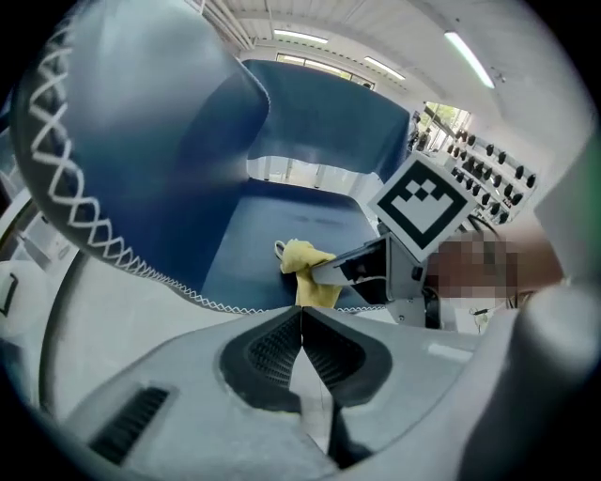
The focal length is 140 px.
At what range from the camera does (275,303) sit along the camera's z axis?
0.196m

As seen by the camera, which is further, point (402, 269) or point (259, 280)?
point (259, 280)

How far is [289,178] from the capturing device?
1385 mm

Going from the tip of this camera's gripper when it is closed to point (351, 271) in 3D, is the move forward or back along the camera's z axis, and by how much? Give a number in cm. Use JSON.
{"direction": "forward", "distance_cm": 3.4}

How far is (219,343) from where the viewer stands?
5.4 centimetres

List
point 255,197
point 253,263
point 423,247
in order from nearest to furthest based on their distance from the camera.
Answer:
point 423,247 → point 253,263 → point 255,197

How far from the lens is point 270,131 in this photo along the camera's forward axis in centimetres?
41.3

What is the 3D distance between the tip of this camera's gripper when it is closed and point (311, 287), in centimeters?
9.3

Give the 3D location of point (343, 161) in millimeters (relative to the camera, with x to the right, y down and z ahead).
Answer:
(172, -303, 512)

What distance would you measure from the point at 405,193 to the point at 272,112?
48.7 centimetres

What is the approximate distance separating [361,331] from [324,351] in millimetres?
32

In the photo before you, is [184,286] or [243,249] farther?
[243,249]

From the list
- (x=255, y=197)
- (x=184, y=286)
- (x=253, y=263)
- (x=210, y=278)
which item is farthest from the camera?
(x=255, y=197)

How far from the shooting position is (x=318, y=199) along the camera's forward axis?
0.410 metres

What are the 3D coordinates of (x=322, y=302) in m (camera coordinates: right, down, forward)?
(0.033, 0.095, 0.194)

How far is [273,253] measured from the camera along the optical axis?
0.252 metres

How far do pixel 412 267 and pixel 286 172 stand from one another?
4.859 feet

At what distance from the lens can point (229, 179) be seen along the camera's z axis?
0.840 feet

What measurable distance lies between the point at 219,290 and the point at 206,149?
0.677 ft

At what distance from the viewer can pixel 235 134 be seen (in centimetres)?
23.8

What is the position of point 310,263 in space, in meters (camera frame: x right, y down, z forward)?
(0.014, 0.038, 0.198)

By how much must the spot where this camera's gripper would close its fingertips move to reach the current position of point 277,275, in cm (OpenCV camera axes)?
(-4.5, 1.1, 11.6)

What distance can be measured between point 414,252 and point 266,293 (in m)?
0.192

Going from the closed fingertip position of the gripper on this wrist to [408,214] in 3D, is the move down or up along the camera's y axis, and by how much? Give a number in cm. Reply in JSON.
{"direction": "up", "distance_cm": 7.0}

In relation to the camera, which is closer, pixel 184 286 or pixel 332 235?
pixel 184 286

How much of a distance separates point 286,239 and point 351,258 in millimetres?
165

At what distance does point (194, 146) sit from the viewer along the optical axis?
13.5cm
